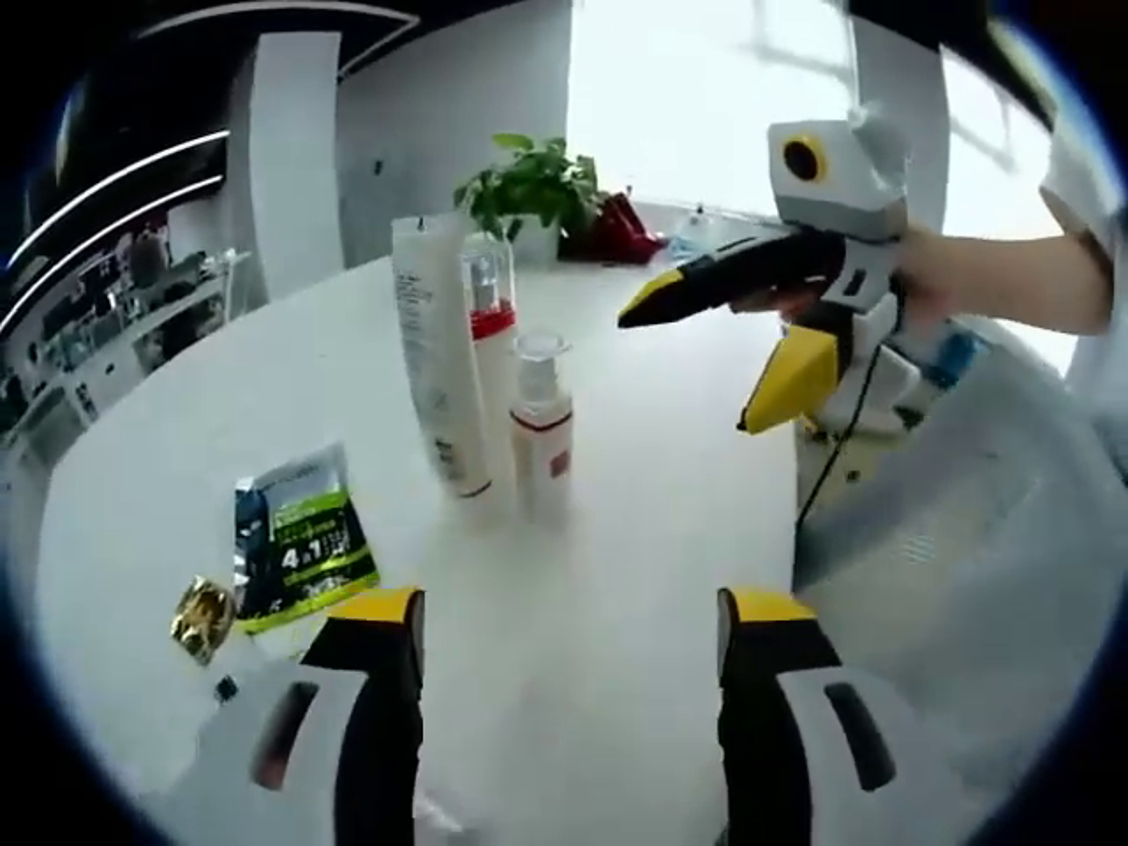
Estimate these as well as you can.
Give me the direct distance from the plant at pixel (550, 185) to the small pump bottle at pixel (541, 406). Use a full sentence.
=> The actual distance between the plant at pixel (550, 185) and the small pump bottle at pixel (541, 406) is close to 77.4 cm.
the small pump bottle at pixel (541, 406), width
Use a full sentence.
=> In reality, the small pump bottle at pixel (541, 406) is 3.2 cm wide.
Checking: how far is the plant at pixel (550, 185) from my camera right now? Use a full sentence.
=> Seen from the camera, the plant at pixel (550, 185) lies at a depth of 74.2 cm.
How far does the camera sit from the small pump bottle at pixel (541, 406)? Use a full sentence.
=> The distance from the camera to the small pump bottle at pixel (541, 406) is 19.0 cm.
